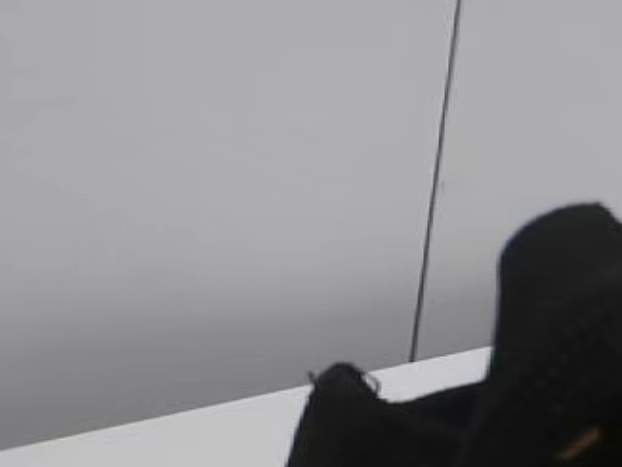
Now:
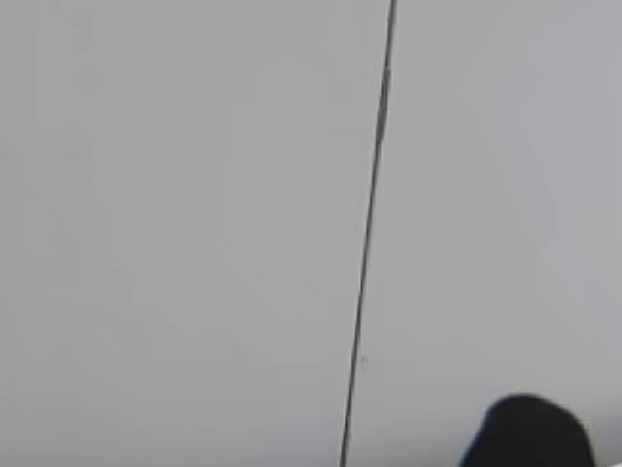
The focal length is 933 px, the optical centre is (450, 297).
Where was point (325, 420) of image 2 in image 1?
[403, 244]
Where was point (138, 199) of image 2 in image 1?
out of view
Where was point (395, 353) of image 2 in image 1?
[476, 178]
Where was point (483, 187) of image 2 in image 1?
[575, 0]
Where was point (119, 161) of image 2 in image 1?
out of view
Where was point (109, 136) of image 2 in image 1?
out of view
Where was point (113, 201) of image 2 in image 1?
out of view
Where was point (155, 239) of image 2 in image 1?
[233, 38]
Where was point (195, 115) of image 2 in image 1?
out of view
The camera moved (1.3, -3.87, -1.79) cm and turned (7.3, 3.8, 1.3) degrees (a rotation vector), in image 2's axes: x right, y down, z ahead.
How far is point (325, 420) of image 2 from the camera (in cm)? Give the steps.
In image 1: (403, 244)
Lens distortion: small
Without the rotation = (403, 244) rotated by (-7.3, -3.8, -1.3) degrees = (341, 365)
Disparity in y = 365 − 420 = -55 px
Pixels from centre = 365 − 297 = 68 px
Depth = (focal length × move down − pixels from centre × move ahead) ÷ disparity = (933 × (-3.87) − 68 × (-1.79)) ÷ (-55) = (-3610.71 − (-121.72)) ÷ (-55) = -3488.99 ÷ (-55) = 63.4 cm
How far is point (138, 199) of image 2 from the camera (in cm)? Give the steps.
In image 1: out of view, so can't triangulate
Depth ≈ 51.4 cm
